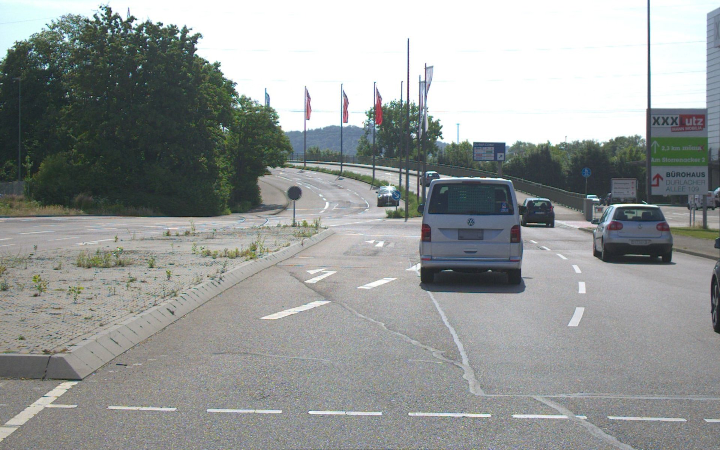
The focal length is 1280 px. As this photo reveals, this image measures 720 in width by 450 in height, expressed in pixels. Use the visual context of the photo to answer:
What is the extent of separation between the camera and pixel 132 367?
36.9 feet

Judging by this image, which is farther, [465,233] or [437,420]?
[465,233]

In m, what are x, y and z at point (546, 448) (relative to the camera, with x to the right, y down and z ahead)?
(1.16, 1.40, 7.93)

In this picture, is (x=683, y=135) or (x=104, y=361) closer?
(x=104, y=361)

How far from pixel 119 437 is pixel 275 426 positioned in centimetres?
105

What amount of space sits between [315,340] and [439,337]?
57.1 inches

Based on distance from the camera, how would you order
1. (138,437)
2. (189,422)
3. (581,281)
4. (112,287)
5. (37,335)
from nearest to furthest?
(138,437) → (189,422) → (37,335) → (112,287) → (581,281)

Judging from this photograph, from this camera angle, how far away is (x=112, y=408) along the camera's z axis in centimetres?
906

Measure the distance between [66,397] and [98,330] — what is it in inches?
128

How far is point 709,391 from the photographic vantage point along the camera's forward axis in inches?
413

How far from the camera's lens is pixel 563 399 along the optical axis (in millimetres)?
9916

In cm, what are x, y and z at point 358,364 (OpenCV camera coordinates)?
(1, 131, 1174)

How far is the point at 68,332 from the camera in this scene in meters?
12.3

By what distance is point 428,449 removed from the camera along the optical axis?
7.86 m

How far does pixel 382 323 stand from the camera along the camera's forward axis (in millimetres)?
15753

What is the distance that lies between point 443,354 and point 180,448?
5.19 meters

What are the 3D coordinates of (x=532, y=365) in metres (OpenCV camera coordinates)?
(1.62, 1.33, 11.85)

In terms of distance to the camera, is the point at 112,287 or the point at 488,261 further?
the point at 488,261

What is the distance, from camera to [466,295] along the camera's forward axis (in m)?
20.4

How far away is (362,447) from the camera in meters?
7.87

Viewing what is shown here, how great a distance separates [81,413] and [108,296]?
8123 mm

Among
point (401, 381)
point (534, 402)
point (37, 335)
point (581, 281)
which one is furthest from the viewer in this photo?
point (581, 281)

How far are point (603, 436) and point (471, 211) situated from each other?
14055mm
